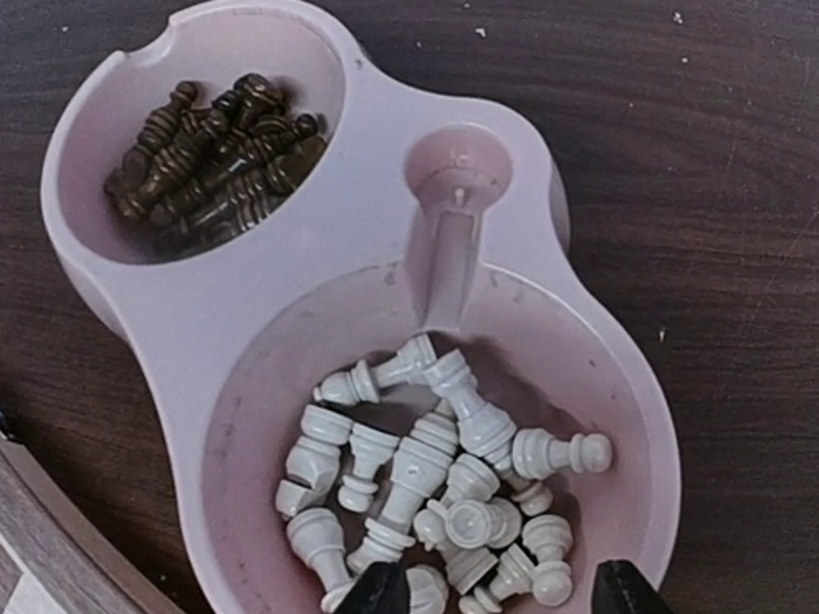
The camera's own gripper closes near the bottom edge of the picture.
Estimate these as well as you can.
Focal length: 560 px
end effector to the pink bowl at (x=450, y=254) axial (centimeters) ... 10
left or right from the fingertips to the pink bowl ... left
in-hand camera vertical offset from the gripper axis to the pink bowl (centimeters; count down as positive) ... -3
